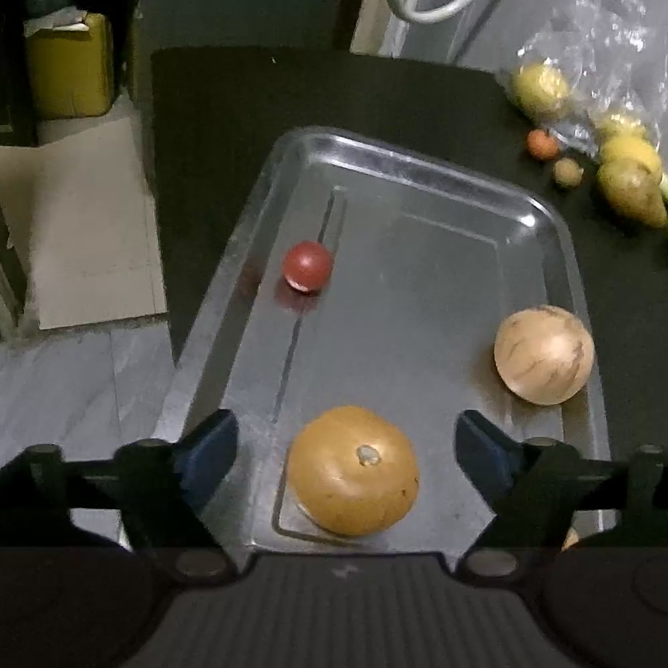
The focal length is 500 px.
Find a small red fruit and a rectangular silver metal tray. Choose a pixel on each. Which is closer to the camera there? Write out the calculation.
Small red fruit: pixel (307, 262), depth ~ 24.1 cm
Rectangular silver metal tray: pixel (441, 250), depth ~ 29.8 cm
Compare the depths: 24.1 < 29.8
Answer: small red fruit
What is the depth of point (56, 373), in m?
0.93
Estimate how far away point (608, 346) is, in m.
0.28
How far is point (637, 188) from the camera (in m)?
0.34
